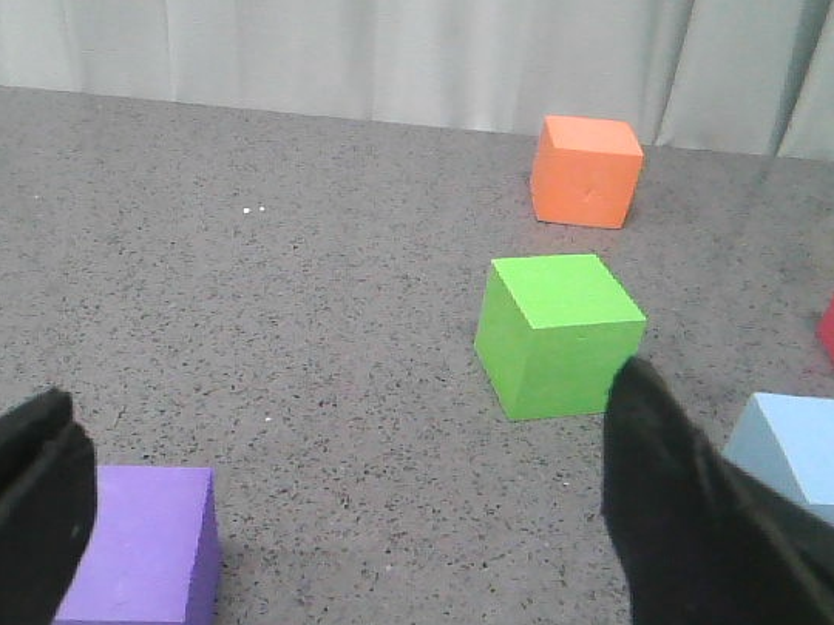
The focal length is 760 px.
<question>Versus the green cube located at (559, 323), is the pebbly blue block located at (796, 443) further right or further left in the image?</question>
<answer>Right.</answer>
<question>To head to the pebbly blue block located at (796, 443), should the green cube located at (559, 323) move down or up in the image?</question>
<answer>Down.</answer>
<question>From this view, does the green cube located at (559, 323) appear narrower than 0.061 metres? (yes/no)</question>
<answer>No.</answer>
